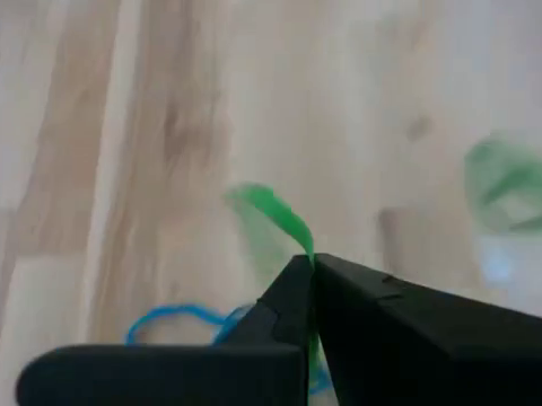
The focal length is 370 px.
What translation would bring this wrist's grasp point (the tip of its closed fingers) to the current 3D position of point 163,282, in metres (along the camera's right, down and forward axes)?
(-0.075, 0.027, 0.105)

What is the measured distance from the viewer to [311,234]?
222 mm

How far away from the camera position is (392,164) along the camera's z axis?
0.24 m

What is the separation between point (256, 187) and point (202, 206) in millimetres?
36

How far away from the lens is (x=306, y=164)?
0.24 meters

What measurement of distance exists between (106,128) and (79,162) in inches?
1.19

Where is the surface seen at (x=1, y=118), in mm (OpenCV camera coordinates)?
(-191, -60, 259)

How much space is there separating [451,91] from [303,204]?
0.14 metres

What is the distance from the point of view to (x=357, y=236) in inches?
8.69

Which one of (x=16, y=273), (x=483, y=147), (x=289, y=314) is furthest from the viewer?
(x=483, y=147)

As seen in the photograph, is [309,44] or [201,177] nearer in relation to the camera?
[201,177]

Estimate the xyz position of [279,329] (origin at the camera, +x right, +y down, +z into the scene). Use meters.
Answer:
(0.001, 0.022, 0.063)

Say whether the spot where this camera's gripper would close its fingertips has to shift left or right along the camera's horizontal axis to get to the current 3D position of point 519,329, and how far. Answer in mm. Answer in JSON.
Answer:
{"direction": "right", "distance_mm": 24}

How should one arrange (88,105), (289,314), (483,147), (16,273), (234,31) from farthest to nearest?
1. (234,31)
2. (88,105)
3. (483,147)
4. (16,273)
5. (289,314)

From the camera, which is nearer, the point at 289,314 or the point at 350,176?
the point at 289,314

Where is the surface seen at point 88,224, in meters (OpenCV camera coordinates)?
(-0.114, 0.014, 0.228)

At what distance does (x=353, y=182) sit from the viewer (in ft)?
0.77

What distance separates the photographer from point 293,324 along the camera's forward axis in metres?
0.07

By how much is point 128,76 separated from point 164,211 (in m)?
0.11

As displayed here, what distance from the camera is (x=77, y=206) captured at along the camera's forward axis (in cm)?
23.3

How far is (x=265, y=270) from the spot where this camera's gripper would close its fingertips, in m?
0.11

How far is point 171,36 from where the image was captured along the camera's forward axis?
0.926 feet

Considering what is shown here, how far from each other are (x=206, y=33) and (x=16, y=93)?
0.15 m

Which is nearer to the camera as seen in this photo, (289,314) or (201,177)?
(289,314)

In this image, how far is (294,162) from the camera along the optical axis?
0.24 metres

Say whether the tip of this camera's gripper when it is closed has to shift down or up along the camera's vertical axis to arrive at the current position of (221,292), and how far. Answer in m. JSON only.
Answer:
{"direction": "down", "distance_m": 0.033}
